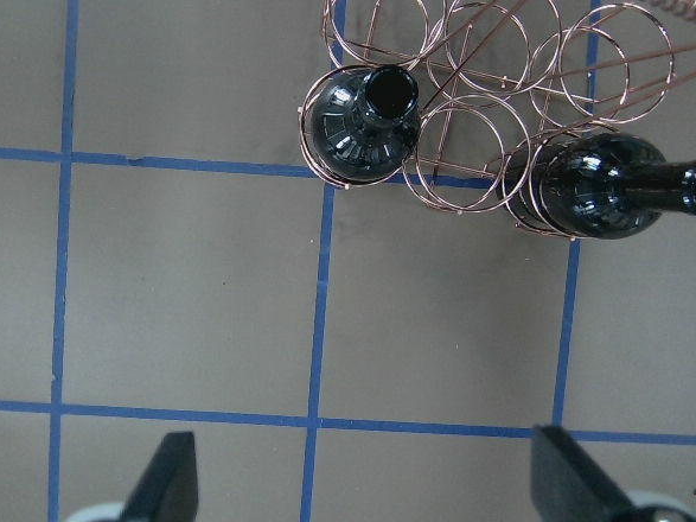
Query: For the fingers to point straight at the bottle at (365, 115), how much horizontal and vertical travel is needed?
Result: right by 0.010 m, up by 0.107 m
Query: Can you tell how far the bottle at (365, 115) is from the camera?
Result: 0.263 m
